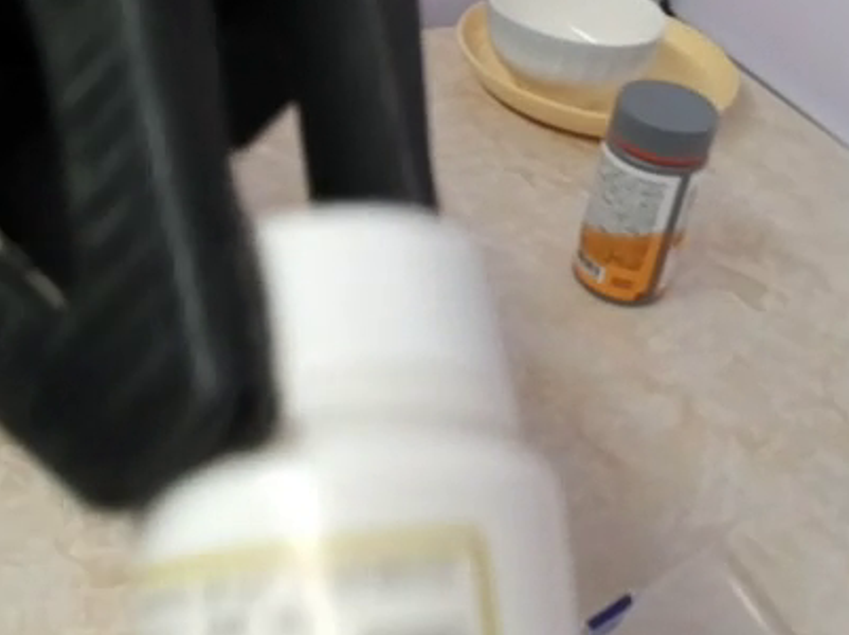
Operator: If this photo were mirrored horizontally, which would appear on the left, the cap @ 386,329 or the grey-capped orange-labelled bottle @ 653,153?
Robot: The grey-capped orange-labelled bottle.
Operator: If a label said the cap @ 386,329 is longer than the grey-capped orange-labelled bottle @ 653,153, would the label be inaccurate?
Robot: Yes.
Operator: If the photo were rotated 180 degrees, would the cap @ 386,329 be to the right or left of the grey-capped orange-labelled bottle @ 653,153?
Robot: Right.
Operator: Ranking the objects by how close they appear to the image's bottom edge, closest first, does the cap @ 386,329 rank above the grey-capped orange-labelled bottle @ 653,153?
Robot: Yes.
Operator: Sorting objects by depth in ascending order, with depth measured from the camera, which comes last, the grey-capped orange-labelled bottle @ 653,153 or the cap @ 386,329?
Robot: The grey-capped orange-labelled bottle.
